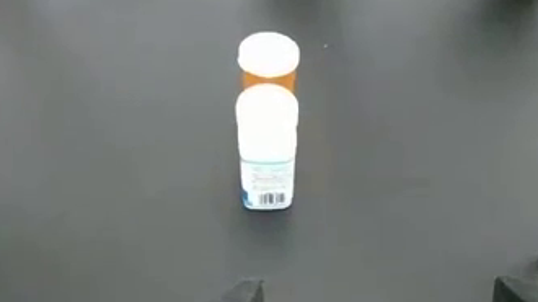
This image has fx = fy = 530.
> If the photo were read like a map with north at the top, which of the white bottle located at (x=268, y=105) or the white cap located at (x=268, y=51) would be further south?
the white bottle
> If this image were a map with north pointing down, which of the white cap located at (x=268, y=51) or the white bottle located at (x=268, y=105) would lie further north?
the white bottle
